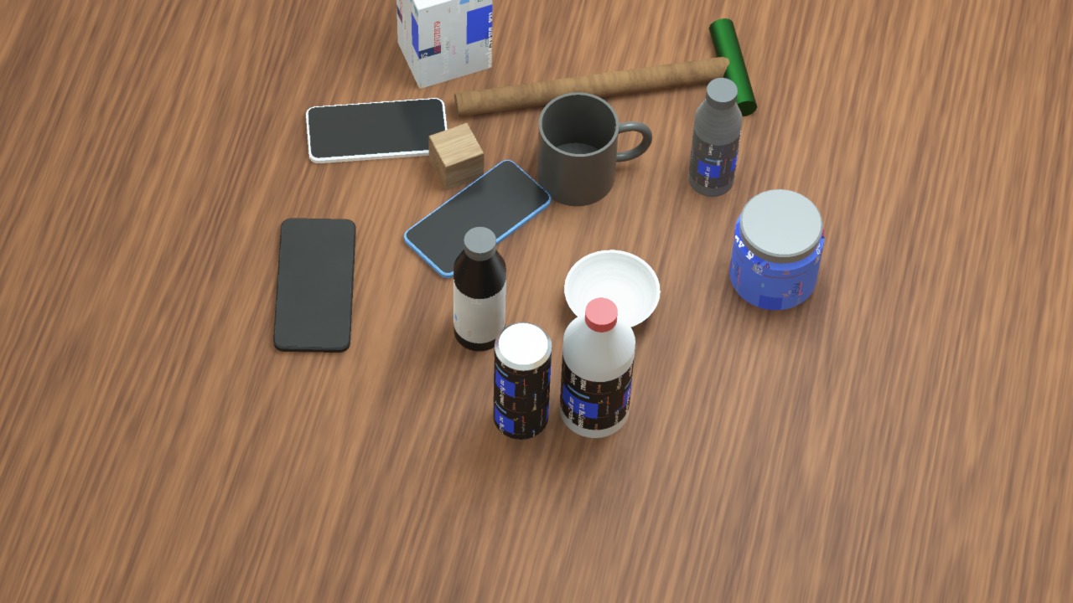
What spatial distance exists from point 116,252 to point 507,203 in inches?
15.48

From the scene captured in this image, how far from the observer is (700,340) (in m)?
2.828

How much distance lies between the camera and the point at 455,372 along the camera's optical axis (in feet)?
9.191

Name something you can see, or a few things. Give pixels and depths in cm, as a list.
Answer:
- phone [477,206]: 290.0 cm

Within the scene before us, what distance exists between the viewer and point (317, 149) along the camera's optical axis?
2935 mm

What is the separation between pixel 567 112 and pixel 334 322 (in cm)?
32.3

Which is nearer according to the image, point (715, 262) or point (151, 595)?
point (151, 595)

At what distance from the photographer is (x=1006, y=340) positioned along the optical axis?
2.835 meters

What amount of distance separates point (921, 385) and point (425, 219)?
52.1 cm

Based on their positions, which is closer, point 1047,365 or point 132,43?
point 1047,365

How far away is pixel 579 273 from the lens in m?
2.845

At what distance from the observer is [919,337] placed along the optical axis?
2835 mm

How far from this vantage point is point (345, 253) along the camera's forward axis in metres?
2.865

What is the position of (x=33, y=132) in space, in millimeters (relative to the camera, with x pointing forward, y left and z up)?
(2949, 515, 173)

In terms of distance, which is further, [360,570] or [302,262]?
[302,262]

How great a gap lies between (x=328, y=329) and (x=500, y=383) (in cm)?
21.7

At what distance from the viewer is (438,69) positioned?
297.4 centimetres

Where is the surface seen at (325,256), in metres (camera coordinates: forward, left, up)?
(2.863, 0.209, 0.045)
